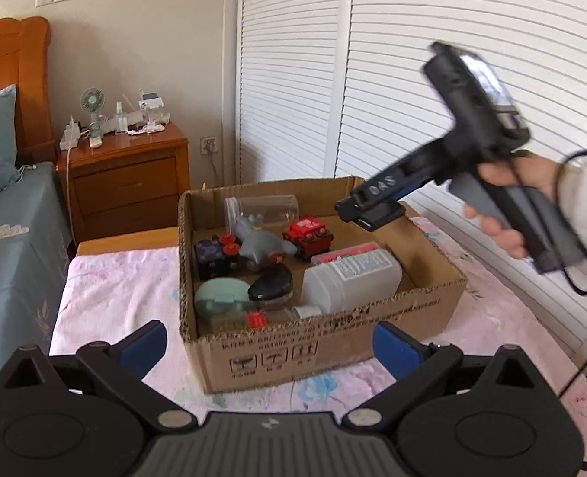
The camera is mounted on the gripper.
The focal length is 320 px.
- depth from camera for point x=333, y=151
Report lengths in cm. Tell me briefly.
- Point x=333, y=151 lies at roughly 86.7 cm from the camera.
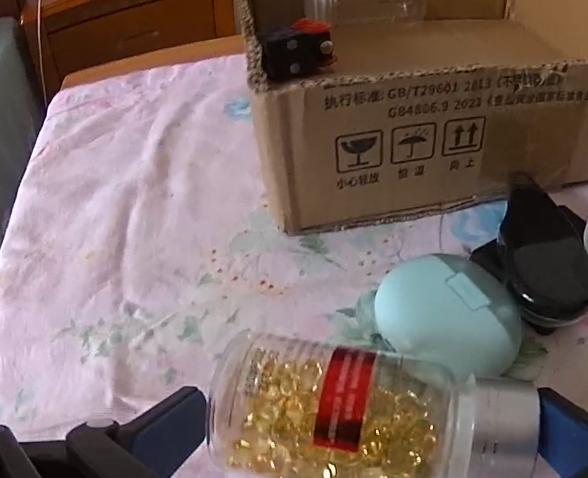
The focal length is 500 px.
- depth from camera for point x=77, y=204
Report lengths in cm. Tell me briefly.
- Point x=77, y=204 lies at roughly 27.4 cm from the camera.
